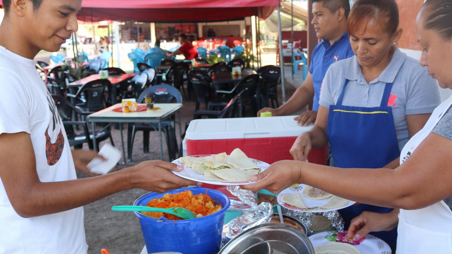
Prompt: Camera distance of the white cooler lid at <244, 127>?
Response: 88.8 inches or so.

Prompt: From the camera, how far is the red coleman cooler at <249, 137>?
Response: The depth is 84.8 inches.

